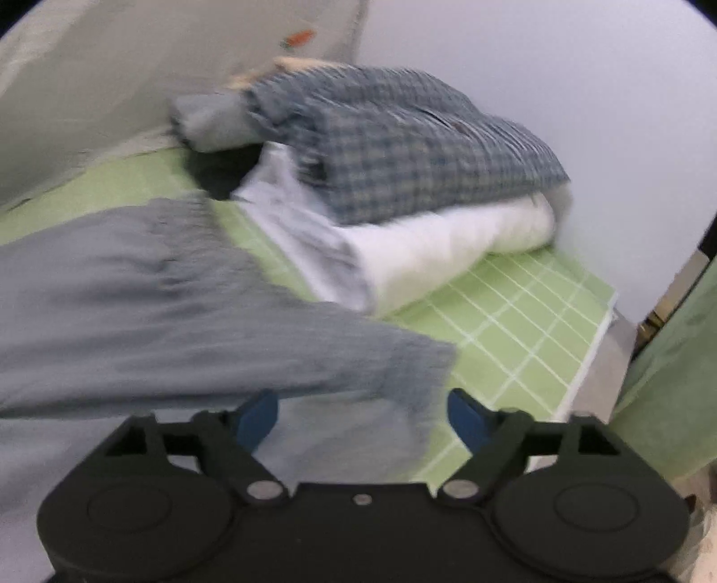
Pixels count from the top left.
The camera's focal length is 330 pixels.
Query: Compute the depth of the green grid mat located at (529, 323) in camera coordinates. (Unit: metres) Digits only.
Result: 0.268
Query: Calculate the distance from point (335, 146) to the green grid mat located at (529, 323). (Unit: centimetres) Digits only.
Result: 21.1
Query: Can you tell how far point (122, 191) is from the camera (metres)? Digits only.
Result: 0.310
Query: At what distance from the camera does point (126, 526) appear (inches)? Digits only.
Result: 1.4
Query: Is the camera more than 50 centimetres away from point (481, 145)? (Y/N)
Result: N
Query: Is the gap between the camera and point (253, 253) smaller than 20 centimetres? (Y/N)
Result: N
